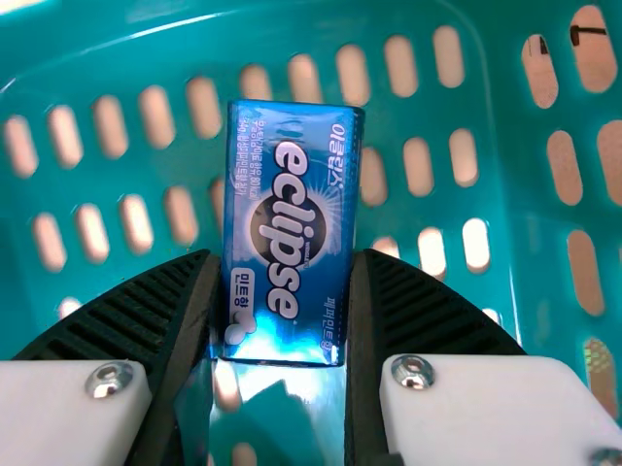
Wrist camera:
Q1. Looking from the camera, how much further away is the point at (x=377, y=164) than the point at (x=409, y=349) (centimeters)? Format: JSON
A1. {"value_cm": 6.3}

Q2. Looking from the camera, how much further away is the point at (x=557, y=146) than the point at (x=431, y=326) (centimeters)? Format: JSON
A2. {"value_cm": 2.8}

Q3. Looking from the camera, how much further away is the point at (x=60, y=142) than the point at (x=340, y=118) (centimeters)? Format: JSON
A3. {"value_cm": 3.6}

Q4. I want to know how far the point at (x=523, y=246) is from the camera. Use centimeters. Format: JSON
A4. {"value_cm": 14.1}

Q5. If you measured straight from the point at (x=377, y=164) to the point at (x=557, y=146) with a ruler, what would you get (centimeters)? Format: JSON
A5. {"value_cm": 5.8}

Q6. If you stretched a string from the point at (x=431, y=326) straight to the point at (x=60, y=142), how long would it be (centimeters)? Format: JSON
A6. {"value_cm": 14.5}

